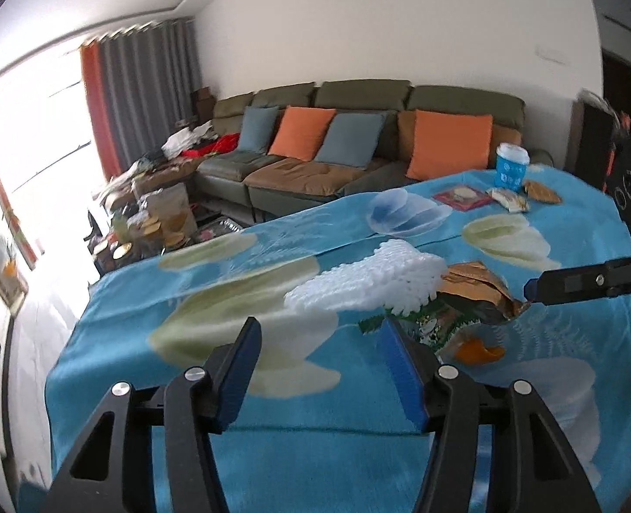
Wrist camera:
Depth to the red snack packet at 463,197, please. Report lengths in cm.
Roughly 32.5 centimetres.

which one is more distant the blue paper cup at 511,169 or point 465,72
Point 465,72.

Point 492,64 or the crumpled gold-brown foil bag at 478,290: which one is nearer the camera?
The crumpled gold-brown foil bag at 478,290.

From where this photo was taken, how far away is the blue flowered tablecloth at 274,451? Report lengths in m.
Roughly 0.112 metres.

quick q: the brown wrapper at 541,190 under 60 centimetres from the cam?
Yes.

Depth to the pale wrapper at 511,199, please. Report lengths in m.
Roughly 0.299 metres.

